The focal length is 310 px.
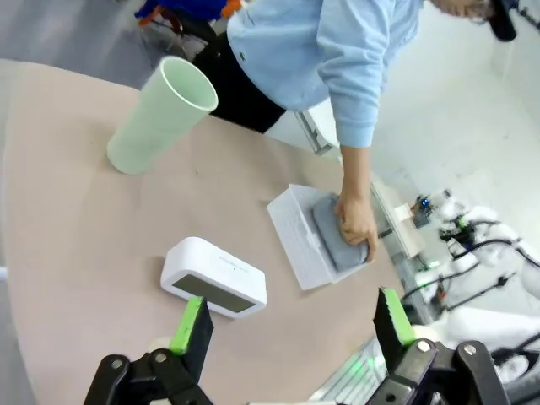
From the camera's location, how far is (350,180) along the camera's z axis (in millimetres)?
639

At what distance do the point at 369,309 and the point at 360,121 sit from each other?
19.85 inches

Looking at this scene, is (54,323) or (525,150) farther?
(525,150)

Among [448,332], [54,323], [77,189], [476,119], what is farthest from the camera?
[476,119]

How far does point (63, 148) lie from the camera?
0.33m

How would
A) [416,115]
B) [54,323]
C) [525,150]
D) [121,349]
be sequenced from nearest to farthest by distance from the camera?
[54,323]
[121,349]
[525,150]
[416,115]

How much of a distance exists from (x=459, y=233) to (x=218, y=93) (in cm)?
96.2

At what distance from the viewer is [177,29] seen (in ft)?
6.45

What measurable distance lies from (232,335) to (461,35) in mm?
3378

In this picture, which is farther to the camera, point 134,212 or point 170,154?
point 170,154

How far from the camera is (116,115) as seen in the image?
0.43 metres

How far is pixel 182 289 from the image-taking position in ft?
1.17

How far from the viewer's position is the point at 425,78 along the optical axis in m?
2.83

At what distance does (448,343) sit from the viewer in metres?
0.79

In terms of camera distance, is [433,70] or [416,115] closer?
[433,70]

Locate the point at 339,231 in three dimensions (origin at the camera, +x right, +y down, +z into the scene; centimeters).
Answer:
(16.8, 6.0, 73.2)

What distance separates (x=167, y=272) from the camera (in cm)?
34.6

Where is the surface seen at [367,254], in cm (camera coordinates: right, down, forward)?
(23.6, 11.6, 71.7)

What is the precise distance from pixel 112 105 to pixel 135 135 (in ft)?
0.48

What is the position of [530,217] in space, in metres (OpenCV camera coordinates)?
(2.711, 0.107, 2.369)

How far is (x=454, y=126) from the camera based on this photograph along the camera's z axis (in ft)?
9.53

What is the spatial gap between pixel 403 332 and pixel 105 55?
7.257ft

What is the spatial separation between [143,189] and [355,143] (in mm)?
416
